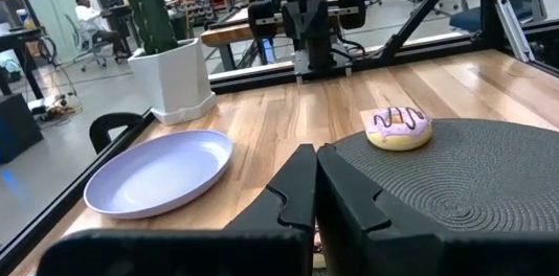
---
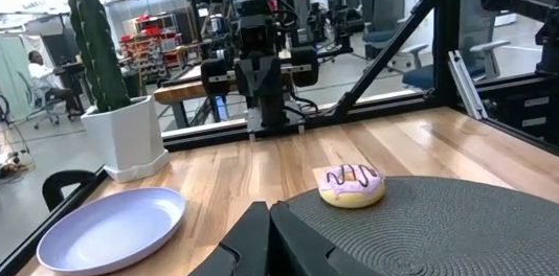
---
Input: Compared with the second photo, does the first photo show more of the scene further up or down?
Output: down
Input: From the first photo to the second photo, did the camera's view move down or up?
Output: up
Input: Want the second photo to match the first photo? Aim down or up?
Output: down
